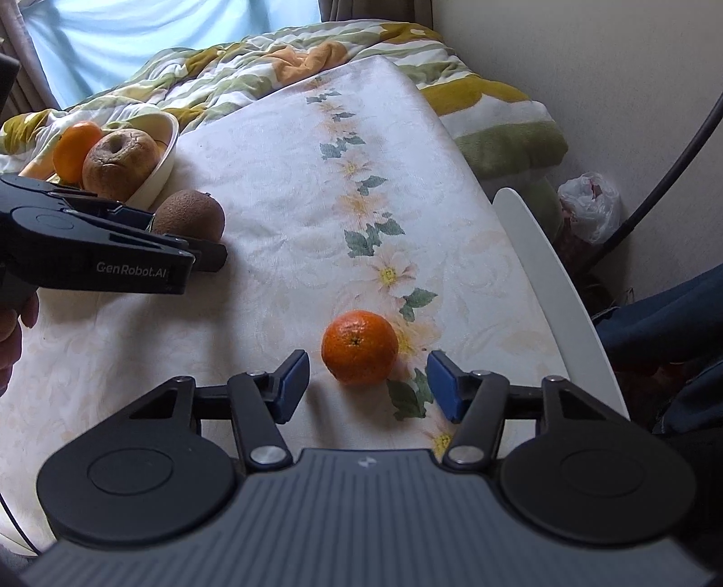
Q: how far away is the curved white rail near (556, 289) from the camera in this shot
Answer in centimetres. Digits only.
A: 14.8
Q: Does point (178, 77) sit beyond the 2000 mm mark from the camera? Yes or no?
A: no
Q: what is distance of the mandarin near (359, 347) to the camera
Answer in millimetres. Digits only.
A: 142
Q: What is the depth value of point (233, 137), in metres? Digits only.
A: 0.277
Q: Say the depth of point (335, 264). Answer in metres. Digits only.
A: 0.196
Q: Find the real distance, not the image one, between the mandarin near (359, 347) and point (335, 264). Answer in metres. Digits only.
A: 0.068
